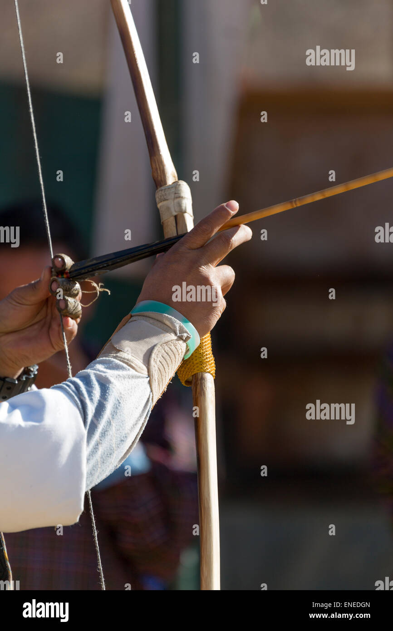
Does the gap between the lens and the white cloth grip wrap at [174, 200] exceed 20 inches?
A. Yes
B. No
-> A. Yes
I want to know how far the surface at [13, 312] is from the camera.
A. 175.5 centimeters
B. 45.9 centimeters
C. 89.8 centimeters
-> C. 89.8 centimeters
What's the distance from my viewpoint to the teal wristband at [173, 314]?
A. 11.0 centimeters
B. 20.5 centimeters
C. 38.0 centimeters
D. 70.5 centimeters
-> D. 70.5 centimeters
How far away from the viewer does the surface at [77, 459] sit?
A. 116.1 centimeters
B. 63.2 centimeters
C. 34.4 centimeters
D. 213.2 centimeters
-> B. 63.2 centimeters
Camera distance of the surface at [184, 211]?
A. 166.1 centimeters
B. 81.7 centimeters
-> B. 81.7 centimeters
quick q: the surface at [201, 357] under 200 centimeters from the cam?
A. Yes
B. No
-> A. Yes
